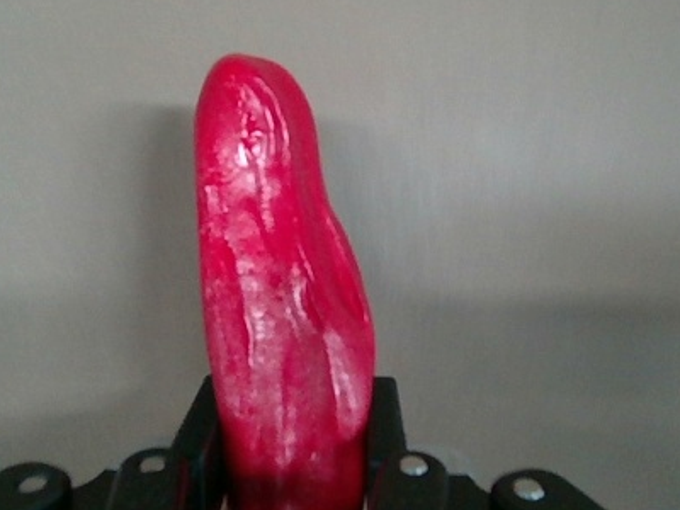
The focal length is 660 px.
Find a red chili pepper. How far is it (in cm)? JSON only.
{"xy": [291, 347], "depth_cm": 13.1}
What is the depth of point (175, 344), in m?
0.19
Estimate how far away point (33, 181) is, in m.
0.18
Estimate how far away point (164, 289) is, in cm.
18.8
